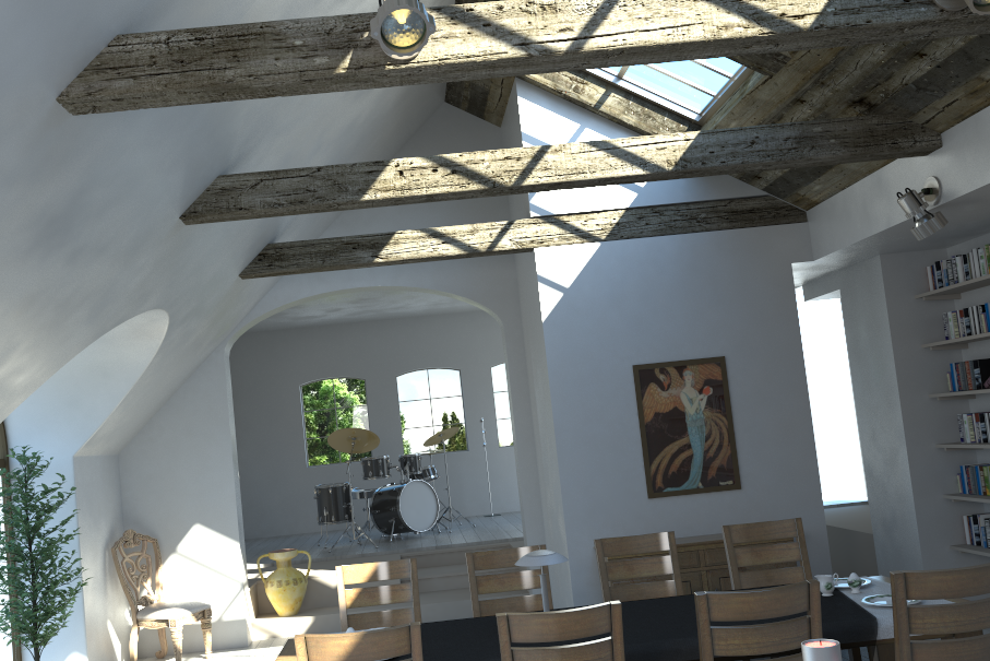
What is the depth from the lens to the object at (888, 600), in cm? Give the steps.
Edges: (861, 601), (922, 601)
Physical size across the view ~ 27.3 cm
Size in the image = 922 - 861 = 61 px
Focal length ~ 970 px
Depth = focal length * physical size / size in the image = 970 * 27.3 / 61 = 434.1 cm
